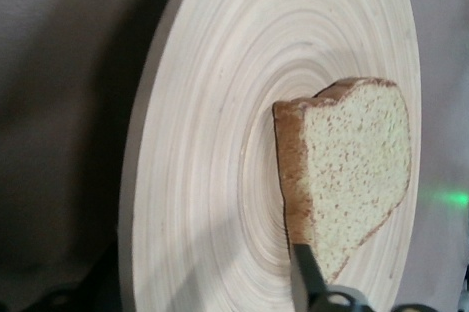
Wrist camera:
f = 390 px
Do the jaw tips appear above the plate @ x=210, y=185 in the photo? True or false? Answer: False.
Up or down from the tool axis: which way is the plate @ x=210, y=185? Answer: Go up.
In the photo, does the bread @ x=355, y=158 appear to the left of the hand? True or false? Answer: false
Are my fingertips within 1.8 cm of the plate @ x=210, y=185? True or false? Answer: false
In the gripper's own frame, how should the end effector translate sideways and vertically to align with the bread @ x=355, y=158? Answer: It's 90 mm to the right and 34 mm up in the gripper's frame.
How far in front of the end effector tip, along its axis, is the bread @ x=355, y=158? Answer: Something like 94 mm.
